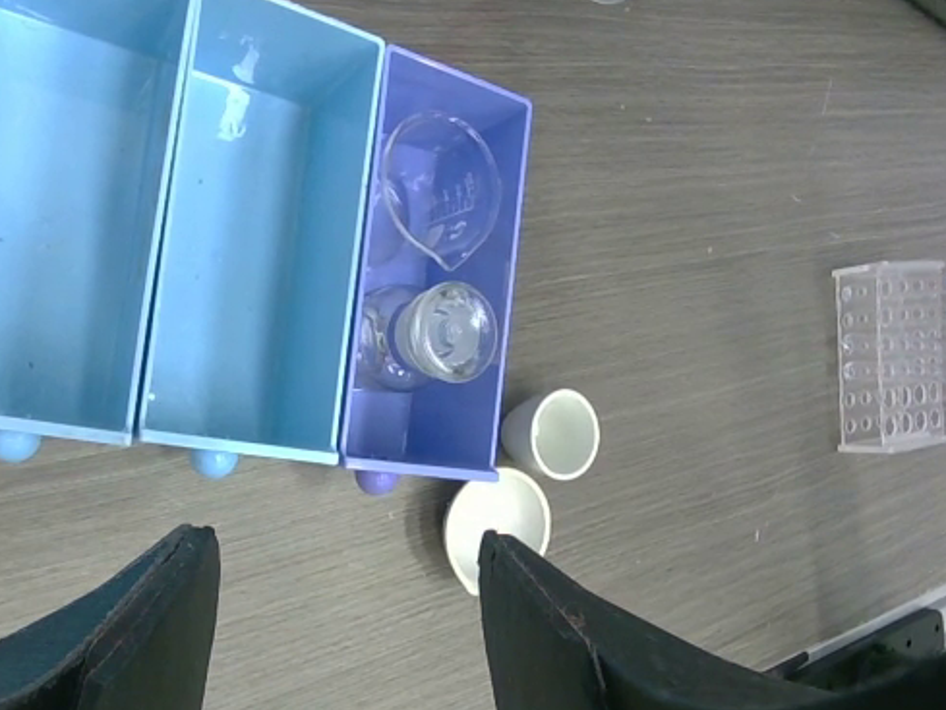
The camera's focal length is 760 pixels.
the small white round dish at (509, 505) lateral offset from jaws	right by 0.081 meters
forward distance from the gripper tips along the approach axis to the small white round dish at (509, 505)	0.149 meters
